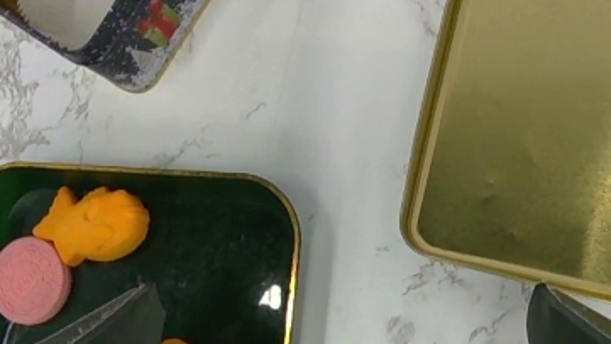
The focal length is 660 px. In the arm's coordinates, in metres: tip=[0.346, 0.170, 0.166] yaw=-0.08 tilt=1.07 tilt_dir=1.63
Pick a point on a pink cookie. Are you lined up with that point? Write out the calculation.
Pink cookie: pixel (31, 277)
Spot straight below the gripper: (427, 322)
Gap right in the image ~ -0.200 m
Gap up in the image ~ 0.025 m
Image right, in the arm's axes = (cos(yaw), sin(yaw)) = (cos(-0.08), sin(-0.08)) = (0.997, -0.080)
Image up, in the arm's axes = (-sin(yaw), cos(yaw)) = (0.080, 0.997)
Move = gap right * image right + gap up * image up = -0.200 * (0.997, -0.080) + 0.025 * (0.080, 0.997) = (-0.197, 0.041) m
New position = tip + move = (0.346, 0.170) + (-0.197, 0.041) = (0.149, 0.211) m
Distance to move = sqrt((-0.197)**2 + 0.041**2) = 0.201 m
Lined up (within 0.02 m)? 0.201 >= 0.02, so no
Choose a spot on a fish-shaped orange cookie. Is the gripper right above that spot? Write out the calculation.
Fish-shaped orange cookie: pixel (105, 226)
Spot straight below the gripper: (427, 322)
Gap right in the image ~ -0.150 m
Gap up in the image ~ 0.047 m
Image right, in the arm's axes = (cos(yaw), sin(yaw)) = (cos(-0.08), sin(-0.08)) = (0.997, -0.080)
Image up, in the arm's axes = (-sin(yaw), cos(yaw)) = (0.080, 0.997)
Move = gap right * image right + gap up * image up = -0.150 * (0.997, -0.080) + 0.047 * (0.080, 0.997) = (-0.146, 0.059) m
New position = tip + move = (0.346, 0.170) + (-0.146, 0.059) = (0.200, 0.229) m
Distance to move = sqrt((-0.146)**2 + 0.059**2) = 0.157 m
Lined up (within 0.02 m)? 0.157 >= 0.02, so no
